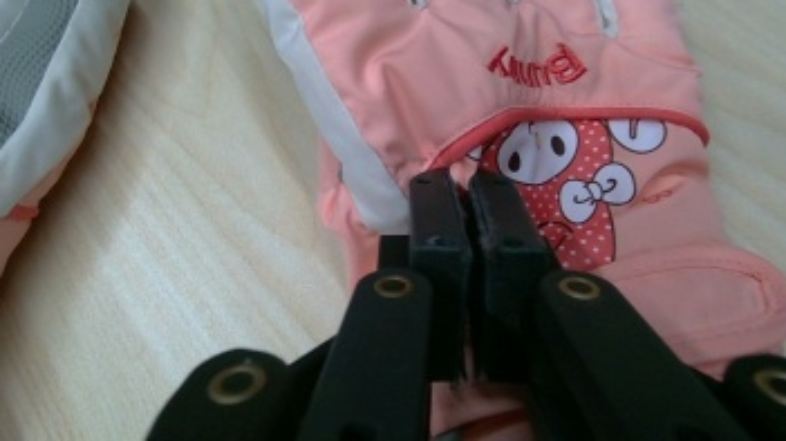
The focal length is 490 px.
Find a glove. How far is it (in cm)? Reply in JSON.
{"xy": [478, 36], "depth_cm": 12.4}
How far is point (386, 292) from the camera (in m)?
0.070
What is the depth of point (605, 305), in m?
0.065
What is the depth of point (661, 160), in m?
0.113
